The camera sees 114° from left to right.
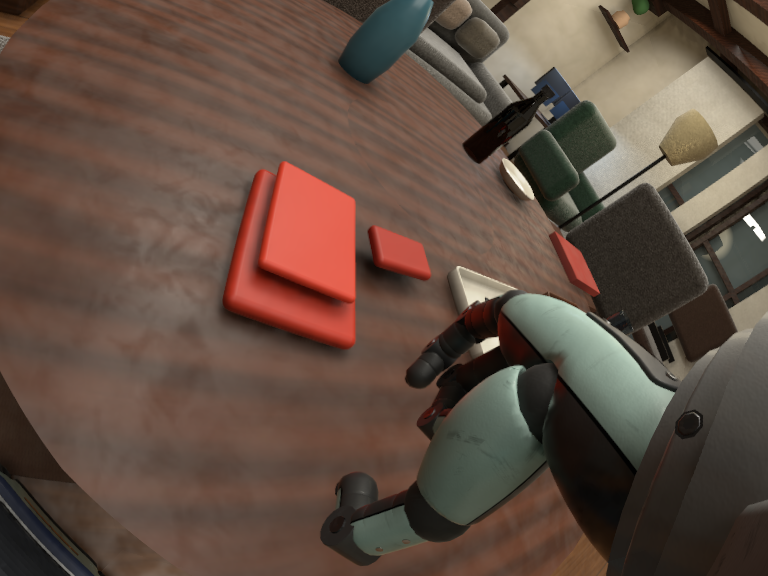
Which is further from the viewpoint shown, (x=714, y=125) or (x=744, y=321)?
(x=714, y=125)

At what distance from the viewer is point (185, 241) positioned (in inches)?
10.87

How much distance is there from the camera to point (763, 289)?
7.242 feet

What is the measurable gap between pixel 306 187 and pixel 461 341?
0.250 meters

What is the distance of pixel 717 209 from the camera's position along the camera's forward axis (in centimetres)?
262.5

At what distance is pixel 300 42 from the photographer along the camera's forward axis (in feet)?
1.984

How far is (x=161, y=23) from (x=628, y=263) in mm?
1507

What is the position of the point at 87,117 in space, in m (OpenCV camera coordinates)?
(-0.264, -0.152, 0.251)

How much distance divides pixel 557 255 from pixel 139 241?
3.312 ft

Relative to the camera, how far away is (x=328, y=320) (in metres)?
0.315

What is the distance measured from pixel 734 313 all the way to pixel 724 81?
2.450m

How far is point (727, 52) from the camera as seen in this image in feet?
7.249

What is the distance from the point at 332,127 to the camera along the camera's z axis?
20.28 inches

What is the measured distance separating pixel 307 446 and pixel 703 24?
4.830 metres

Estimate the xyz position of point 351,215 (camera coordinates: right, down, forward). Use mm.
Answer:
(-32, -71, 376)

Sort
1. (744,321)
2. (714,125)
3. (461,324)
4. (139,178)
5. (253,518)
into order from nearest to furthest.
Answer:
(461,324) → (253,518) → (139,178) → (744,321) → (714,125)

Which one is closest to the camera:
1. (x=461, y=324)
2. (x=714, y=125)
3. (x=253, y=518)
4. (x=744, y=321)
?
(x=461, y=324)

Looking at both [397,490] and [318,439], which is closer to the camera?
[318,439]

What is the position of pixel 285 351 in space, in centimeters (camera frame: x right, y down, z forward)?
(-7.7, 5.0, 29.4)

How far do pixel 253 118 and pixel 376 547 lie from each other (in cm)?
44.3

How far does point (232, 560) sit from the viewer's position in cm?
18.4

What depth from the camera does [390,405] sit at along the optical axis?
0.338 meters
